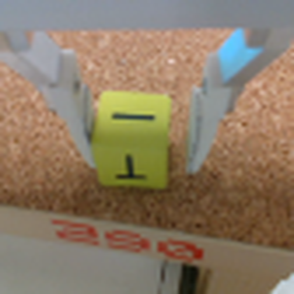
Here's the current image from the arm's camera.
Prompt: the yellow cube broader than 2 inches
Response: No.

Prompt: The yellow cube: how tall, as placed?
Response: About 1.4 inches.

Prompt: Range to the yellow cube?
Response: About 6.4 inches.

